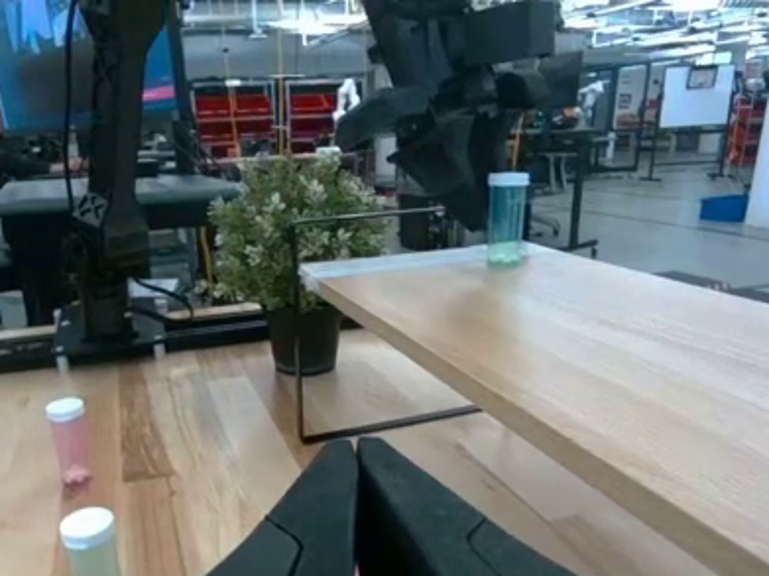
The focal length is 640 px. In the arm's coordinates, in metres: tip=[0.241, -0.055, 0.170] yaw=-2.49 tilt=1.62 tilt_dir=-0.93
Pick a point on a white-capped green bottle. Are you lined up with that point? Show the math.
White-capped green bottle: pixel (504, 213)
Where the gripper would land if lowered vertically: below the image
Gap right in the image ≈ 0.133 m
Gap up in the image ≈ 0.351 m
Image right, in the arm's axes = (cos(yaw), sin(yaw)) = (cos(-2.49), sin(-2.49)) = (-0.795, -0.606)
Image up, in the arm's axes = (-sin(yaw), cos(yaw)) = (0.606, -0.795)
Move = gap right × image right + gap up × image up = 0.133 × (-0.795, -0.606) + 0.351 × (0.606, -0.795) = (0.107, -0.360) m
Target = tip + move = (0.241, -0.055) + (0.107, -0.360) = (0.348, -0.415) m
Distance to move = √(0.107² + (-0.360)²) = 0.376 m
Lined up (within 0.02 m)? 0.376 ≥ 0.02, so no
